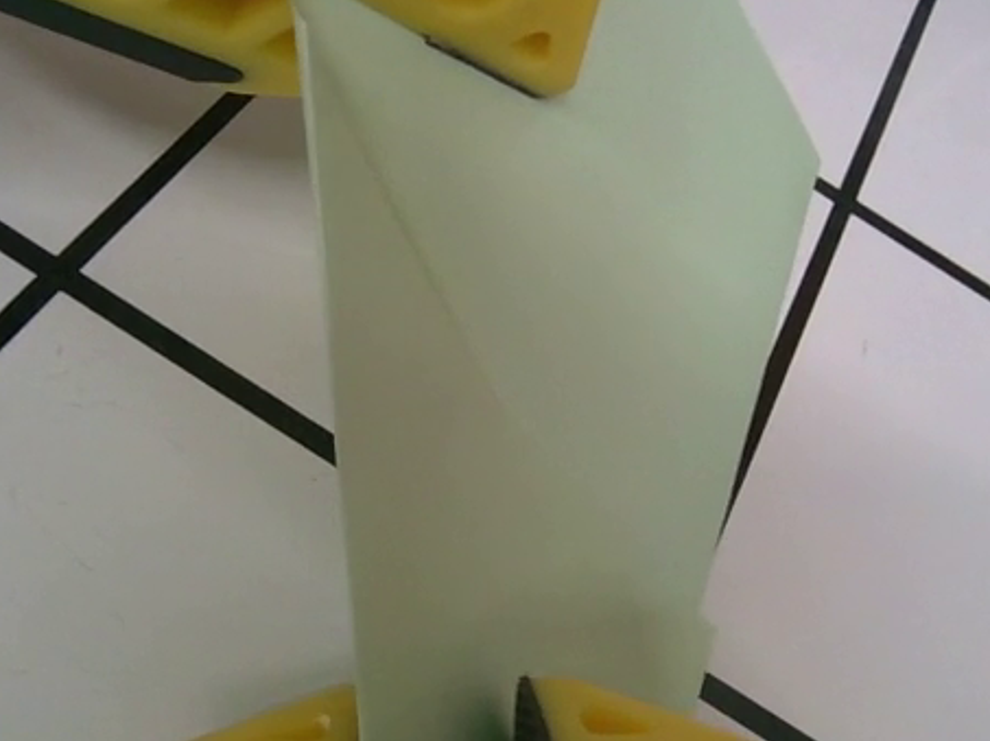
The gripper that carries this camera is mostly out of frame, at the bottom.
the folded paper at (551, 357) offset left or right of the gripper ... Right by 1.2 centimeters.
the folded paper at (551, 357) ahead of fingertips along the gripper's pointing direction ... 3.5 centimeters.
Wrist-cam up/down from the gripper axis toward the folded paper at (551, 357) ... Up.
